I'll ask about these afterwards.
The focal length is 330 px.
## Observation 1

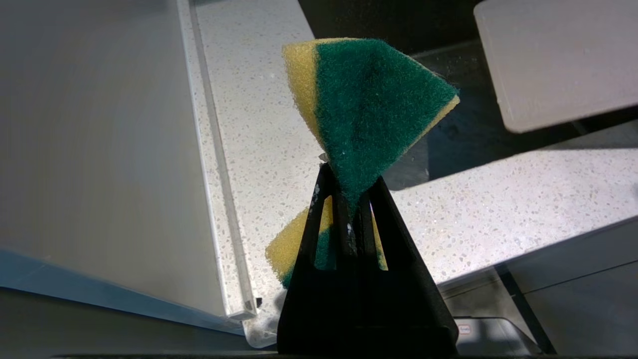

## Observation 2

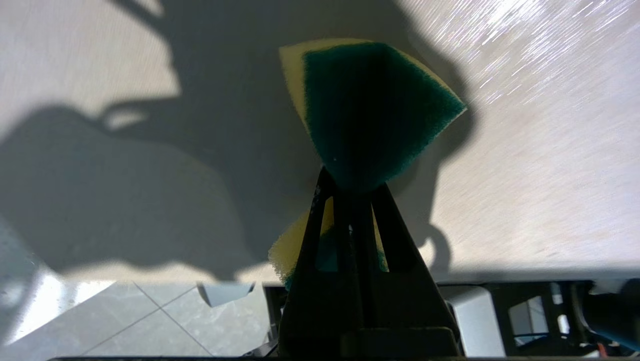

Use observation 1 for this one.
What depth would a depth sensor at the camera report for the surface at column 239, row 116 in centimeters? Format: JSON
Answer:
{"answer_cm": 39.7}
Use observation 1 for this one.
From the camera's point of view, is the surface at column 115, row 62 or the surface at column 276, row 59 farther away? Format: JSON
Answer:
{"answer": "surface at column 276, row 59"}
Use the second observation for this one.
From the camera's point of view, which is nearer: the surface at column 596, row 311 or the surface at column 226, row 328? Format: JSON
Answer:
{"answer": "surface at column 596, row 311"}
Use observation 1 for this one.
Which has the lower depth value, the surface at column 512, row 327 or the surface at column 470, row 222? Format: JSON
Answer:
{"answer": "surface at column 470, row 222"}
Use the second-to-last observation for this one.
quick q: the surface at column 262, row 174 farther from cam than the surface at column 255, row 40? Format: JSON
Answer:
{"answer": false}
